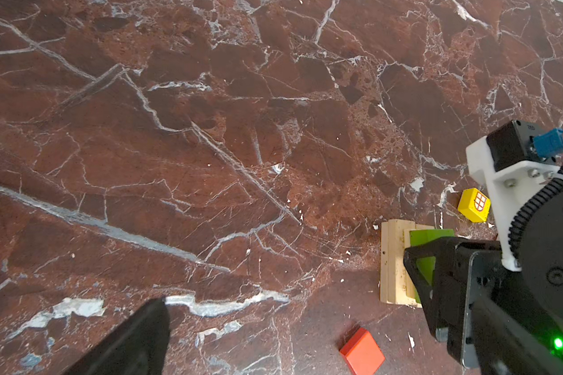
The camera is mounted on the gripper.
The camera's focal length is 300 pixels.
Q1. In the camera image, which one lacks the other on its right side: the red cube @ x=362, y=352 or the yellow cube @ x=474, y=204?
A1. The yellow cube

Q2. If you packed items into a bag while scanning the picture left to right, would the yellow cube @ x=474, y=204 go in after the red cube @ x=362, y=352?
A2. Yes

